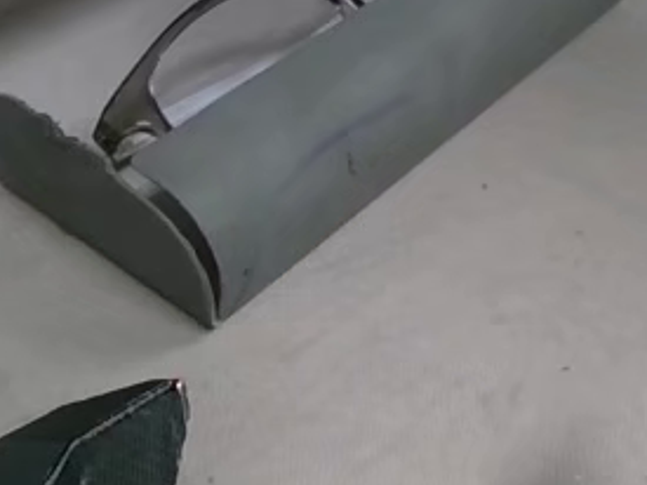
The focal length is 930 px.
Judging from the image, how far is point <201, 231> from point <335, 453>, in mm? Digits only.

41

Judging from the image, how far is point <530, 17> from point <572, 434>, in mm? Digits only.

100

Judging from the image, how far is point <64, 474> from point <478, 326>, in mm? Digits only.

99

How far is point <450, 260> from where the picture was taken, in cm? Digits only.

17.4

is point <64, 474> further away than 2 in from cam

yes

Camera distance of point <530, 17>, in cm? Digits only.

20.5

